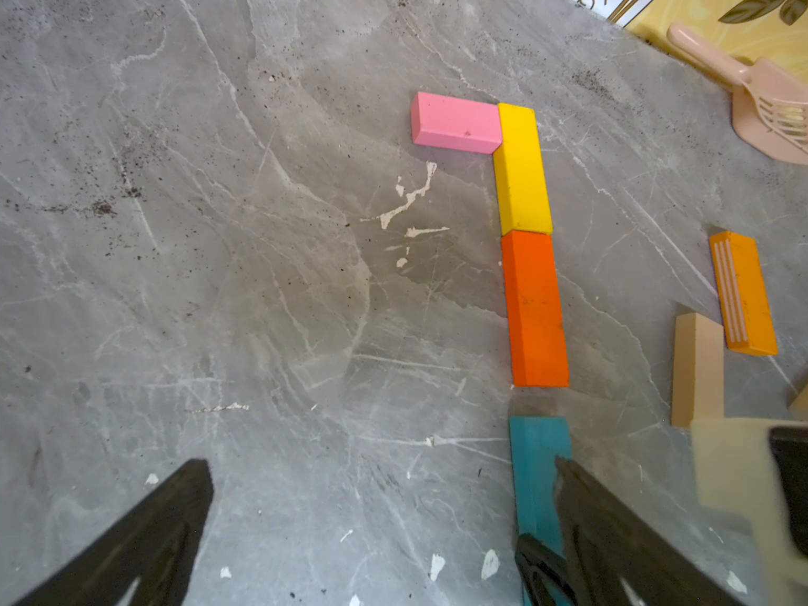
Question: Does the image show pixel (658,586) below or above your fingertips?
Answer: In the image, pixel (658,586) is below the fingertips.

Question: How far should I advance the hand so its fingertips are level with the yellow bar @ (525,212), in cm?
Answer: The yellow bar @ (525,212) is 16.1 centimetres ahead.

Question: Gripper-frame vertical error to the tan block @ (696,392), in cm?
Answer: You'd move 7.5 centimetres down.

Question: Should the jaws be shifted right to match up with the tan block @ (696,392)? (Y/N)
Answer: Y

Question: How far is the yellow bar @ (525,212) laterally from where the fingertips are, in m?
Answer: Roughly 0.097 metres right.

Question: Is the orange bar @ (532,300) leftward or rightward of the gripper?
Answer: It's right for the orange bar @ (532,300).

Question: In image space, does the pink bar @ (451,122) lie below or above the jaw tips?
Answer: The pink bar @ (451,122) appears above the jaw tips in the picture.

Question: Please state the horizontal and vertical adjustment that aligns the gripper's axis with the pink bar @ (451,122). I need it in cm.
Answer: You'd move 5.0 centimetres right and 7.0 centimetres up.

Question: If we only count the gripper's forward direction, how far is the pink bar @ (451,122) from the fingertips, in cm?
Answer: Approx. 18.9 centimetres.

